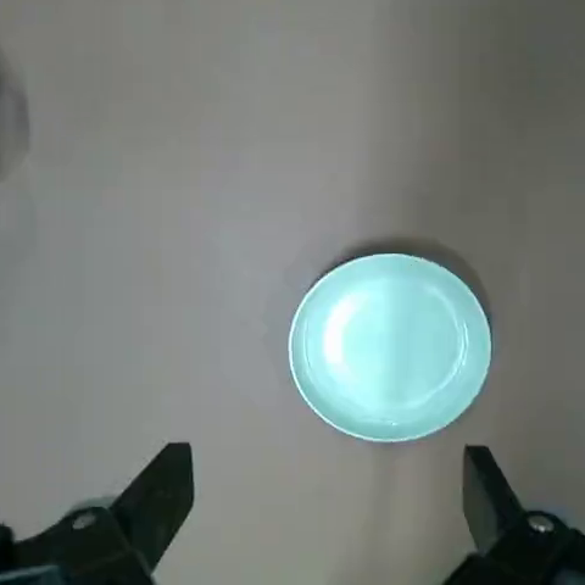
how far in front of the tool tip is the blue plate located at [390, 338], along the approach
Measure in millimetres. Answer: ~332 millimetres
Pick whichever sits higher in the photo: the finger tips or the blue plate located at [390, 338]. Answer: the blue plate located at [390, 338]
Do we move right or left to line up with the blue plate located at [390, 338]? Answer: right
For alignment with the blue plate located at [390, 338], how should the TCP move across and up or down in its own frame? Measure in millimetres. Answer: right 39 millimetres, then down 32 millimetres
